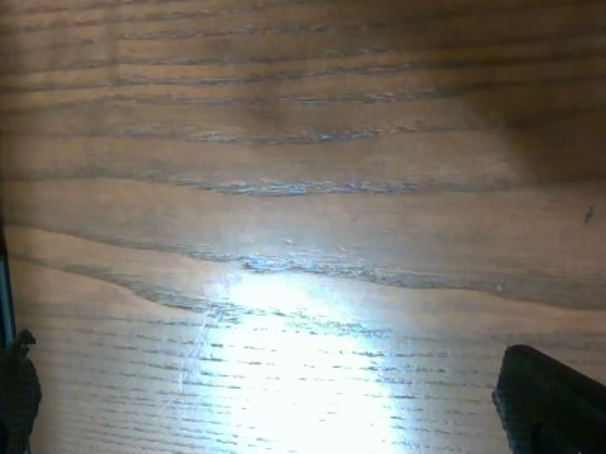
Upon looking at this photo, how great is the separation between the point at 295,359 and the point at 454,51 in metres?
0.111

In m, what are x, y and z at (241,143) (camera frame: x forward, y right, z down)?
(0.156, -0.020, -0.027)

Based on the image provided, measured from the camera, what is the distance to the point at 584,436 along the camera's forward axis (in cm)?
7.7

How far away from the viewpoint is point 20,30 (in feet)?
0.523

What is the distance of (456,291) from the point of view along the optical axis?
0.155 metres

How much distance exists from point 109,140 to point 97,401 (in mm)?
107

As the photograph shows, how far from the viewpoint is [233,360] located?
0.176m

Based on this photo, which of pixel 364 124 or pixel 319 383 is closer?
pixel 364 124

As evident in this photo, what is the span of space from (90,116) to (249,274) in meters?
0.079

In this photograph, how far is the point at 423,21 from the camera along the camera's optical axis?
0.451 feet

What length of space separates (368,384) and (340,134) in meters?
0.085

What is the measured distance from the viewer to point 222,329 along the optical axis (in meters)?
0.174

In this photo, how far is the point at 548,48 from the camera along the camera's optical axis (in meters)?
0.134

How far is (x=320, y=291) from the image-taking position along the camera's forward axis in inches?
6.43

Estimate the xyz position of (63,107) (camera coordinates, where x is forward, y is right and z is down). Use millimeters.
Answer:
(164, -86, -42)

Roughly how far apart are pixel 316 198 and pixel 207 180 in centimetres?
3.7

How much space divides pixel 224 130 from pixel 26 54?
0.258 ft

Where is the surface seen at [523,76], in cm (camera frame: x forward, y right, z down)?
(13.7, 6.0, -4.2)

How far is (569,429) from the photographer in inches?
3.16

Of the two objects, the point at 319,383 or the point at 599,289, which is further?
the point at 319,383

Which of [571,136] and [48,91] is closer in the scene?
[571,136]
